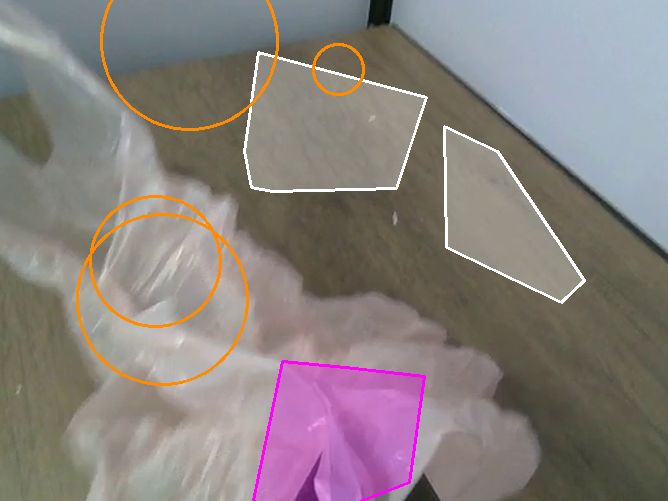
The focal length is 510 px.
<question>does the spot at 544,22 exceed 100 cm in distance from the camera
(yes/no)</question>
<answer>no</answer>
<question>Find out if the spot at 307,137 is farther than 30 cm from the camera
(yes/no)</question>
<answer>yes</answer>
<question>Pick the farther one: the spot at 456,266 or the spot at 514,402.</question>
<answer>the spot at 456,266</answer>
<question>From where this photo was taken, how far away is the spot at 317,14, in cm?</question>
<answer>approx. 85.1 cm</answer>
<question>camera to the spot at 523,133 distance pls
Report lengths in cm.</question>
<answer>approx. 70.6 cm</answer>
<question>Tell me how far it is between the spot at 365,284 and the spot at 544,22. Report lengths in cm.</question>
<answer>approx. 40.8 cm</answer>
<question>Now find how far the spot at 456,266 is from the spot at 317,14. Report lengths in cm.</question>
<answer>approx. 54.9 cm</answer>
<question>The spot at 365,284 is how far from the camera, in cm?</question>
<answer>approx. 48.7 cm</answer>
